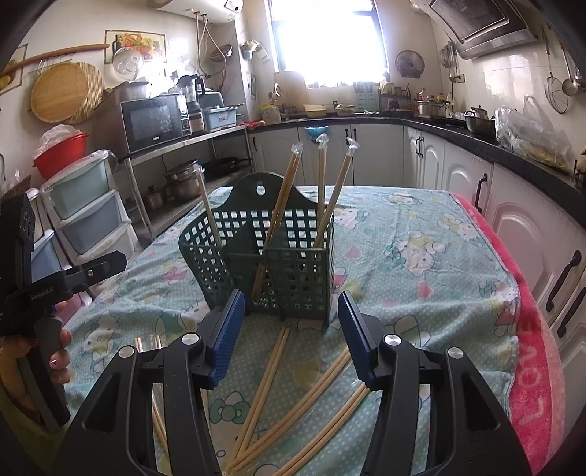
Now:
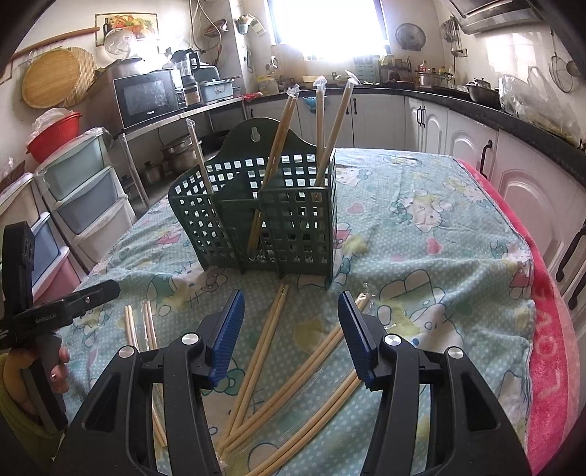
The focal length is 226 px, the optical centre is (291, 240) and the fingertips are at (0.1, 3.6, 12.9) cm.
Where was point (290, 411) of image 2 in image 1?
[289, 438]
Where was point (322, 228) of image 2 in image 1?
[320, 282]
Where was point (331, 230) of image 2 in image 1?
[328, 284]
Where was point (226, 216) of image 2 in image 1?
[233, 266]
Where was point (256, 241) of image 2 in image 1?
[259, 289]
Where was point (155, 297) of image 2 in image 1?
[163, 332]
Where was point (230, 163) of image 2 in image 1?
[236, 212]
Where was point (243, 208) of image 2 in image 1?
[249, 260]
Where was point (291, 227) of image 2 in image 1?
[293, 280]
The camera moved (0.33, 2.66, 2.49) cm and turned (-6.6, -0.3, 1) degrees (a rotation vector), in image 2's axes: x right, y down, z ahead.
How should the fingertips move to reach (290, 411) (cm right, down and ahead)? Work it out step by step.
In image 1: (289, 438)
Lens distortion: too large to triangulate
Depth: about 13.5 cm
Right of the camera: about -0.1 cm
Down from the camera: about 13.0 cm
From the fingertips = (right, down, depth) - fingertips = (-0.1, 13.0, 13.5) - (0.1, 3.6, 12.9) = (-0.2, 9.4, 0.6) cm
Is that point where the fingertips would close? no
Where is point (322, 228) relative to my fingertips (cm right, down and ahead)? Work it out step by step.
In image 1: (320, 282)
Lens distortion: small
Without the rotation = (320, 282) rotated by (6.6, 0.3, -1) degrees = (321, 255)
Disparity in y = 255 - 228 = 27 px
Pixels from centre = 255 - 240 = 15 px
Depth = (focal length * move down - pixels from centre * move ahead) / disparity = (226 * 2.66 - 15 * 2.49) / 27 = (601.16 - 37.35) / 27 = 563.81 / 27 = 20.9 cm
Right of the camera = (x - centre x) * depth / focal length = (322 - 291) * 20.9 / 226 = 2.9 cm
Down from the camera = (y - centre y) * depth / focal length = (228 - 240) * 20.9 / 226 = -1.1 cm
From the fingertips = (right, down, depth) - fingertips = (2.9, -1.1, 20.9) - (0.1, 3.6, 12.9) = (2.8, -4.7, 8.0) cm
Is that point where the fingertips would close? no
